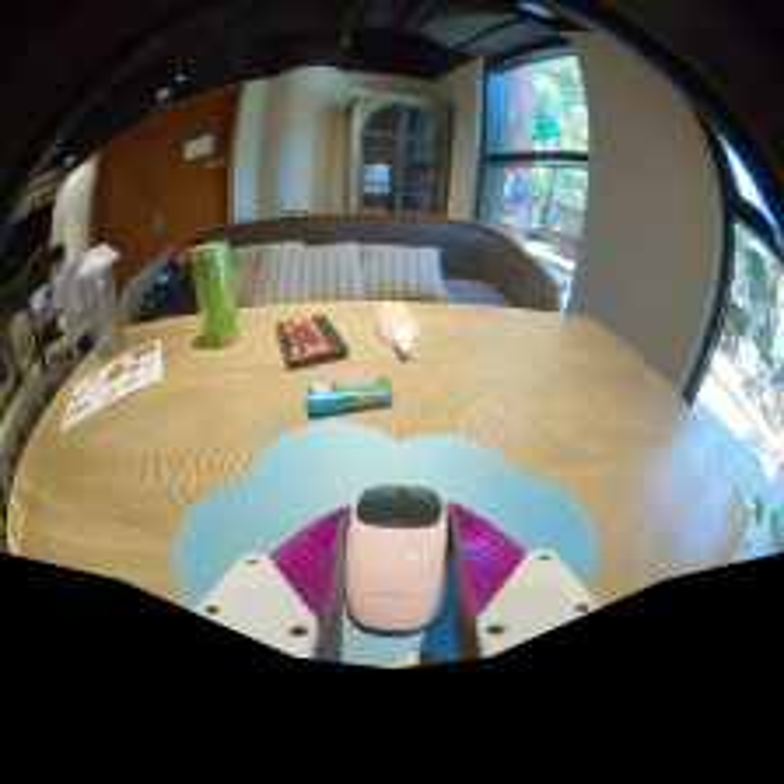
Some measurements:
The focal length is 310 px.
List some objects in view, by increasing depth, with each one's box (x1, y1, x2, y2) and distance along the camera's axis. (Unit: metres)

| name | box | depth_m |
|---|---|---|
| blue cloud-shaped mat | [172, 420, 595, 665] | 0.231 |
| green and blue box | [308, 374, 392, 416] | 0.287 |
| green cylindrical can | [189, 242, 242, 346] | 0.328 |
| black and red cassette | [276, 315, 350, 371] | 0.383 |
| white bottle | [374, 301, 420, 360] | 0.420 |
| striped cushion | [259, 242, 364, 304] | 1.076 |
| striped cushion | [360, 245, 452, 301] | 1.145 |
| striped cushion | [231, 242, 304, 308] | 1.152 |
| brown sofa | [119, 214, 556, 322] | 1.339 |
| glass door cabinet | [346, 94, 448, 217] | 1.941 |

